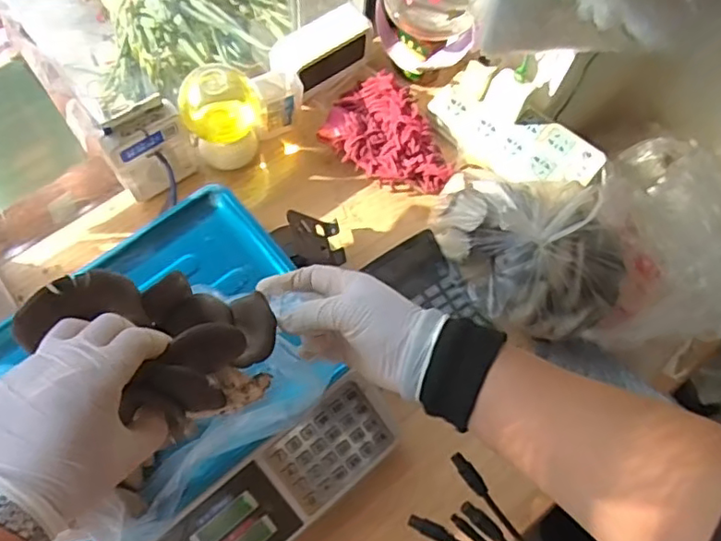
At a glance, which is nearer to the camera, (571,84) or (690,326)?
(690,326)

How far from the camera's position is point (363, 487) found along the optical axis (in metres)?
0.64

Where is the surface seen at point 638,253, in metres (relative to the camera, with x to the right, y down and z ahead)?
(0.337, -0.021, 0.738)

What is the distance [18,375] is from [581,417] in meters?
0.33

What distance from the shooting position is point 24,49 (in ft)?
3.46

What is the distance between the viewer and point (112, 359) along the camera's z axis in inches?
13.86

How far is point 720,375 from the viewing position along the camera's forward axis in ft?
2.76

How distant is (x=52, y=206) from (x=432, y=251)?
26.43 inches

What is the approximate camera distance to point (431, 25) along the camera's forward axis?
2.532 feet

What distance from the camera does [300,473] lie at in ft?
1.92

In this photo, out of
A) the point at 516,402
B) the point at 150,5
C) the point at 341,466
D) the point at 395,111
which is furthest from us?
the point at 150,5

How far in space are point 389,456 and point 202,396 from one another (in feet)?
1.02

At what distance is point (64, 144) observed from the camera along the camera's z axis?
0.64m

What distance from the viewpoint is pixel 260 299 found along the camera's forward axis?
449 mm

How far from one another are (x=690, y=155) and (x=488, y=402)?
0.56 meters

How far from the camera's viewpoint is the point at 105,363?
1.143 ft

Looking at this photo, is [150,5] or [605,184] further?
[150,5]

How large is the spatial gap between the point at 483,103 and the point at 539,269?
270 millimetres

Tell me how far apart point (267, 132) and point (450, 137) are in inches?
9.43

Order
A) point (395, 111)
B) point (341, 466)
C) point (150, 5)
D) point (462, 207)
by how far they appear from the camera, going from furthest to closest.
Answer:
point (150, 5), point (395, 111), point (462, 207), point (341, 466)

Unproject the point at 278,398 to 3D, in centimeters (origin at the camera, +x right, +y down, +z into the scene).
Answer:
(-7.0, 10.9, 51.2)

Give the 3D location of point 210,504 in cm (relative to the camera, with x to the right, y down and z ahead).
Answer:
(-14.0, 21.8, 55.6)

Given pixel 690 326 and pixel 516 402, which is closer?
pixel 516 402
